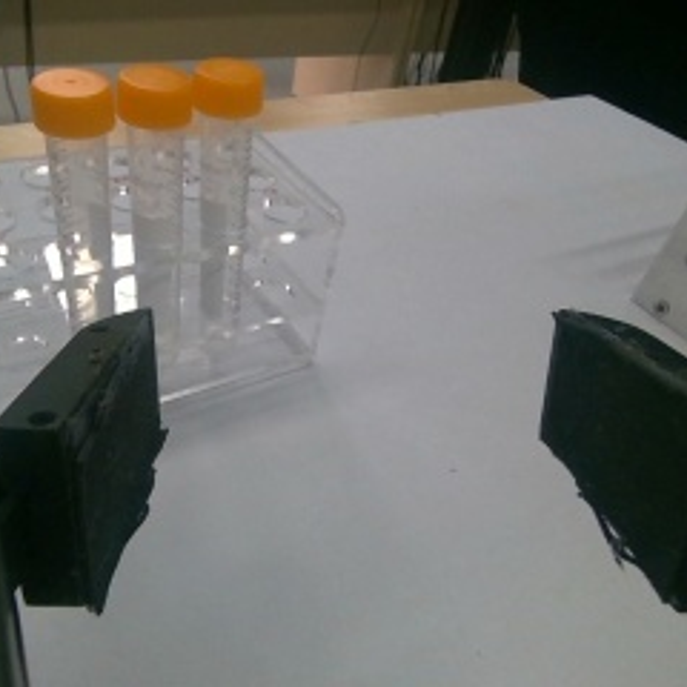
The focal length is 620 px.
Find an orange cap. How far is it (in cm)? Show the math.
Pixel: (153, 84)
Opposite edges: (118, 95), (190, 95)
Span in the image = 190 - 118 = 72 px
True span ~ 1.9 cm
Depth = focal length * true span / span in the image = 620 * 1.9 / 72 = 16.4 cm
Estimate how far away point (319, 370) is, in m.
0.269
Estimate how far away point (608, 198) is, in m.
0.430
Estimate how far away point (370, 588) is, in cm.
19.7
